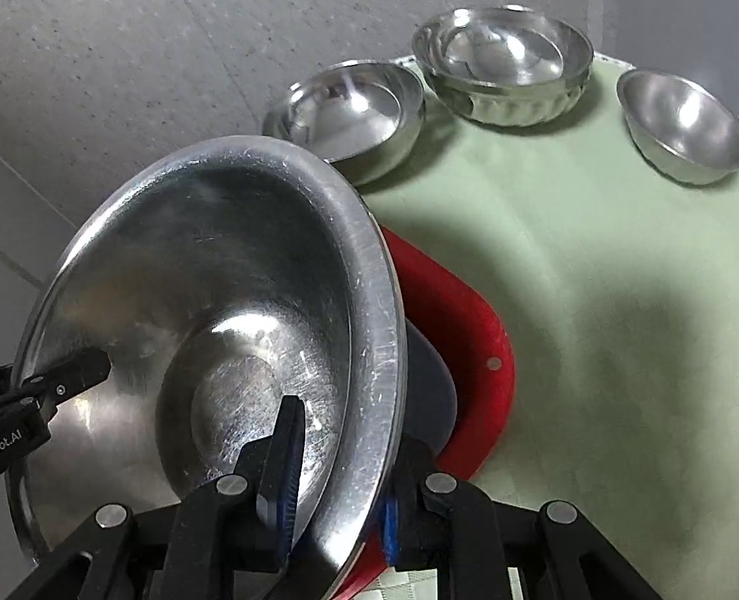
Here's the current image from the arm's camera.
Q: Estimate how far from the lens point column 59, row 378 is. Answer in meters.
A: The depth is 0.147 m.
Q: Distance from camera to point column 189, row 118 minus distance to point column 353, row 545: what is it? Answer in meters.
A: By about 0.892 m.
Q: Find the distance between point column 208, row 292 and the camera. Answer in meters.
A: Depth: 0.196 m.
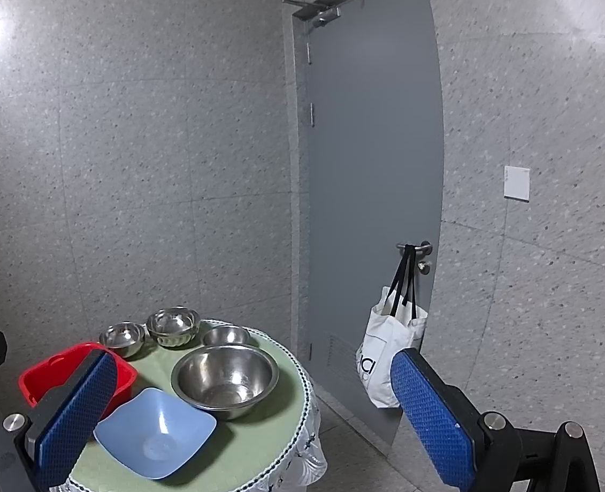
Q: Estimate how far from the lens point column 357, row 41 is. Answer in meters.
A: The depth is 1.343 m.
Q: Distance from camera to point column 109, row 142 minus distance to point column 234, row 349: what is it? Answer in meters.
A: By about 0.591 m.
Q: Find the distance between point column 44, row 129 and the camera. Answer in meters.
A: Depth: 1.072 m.
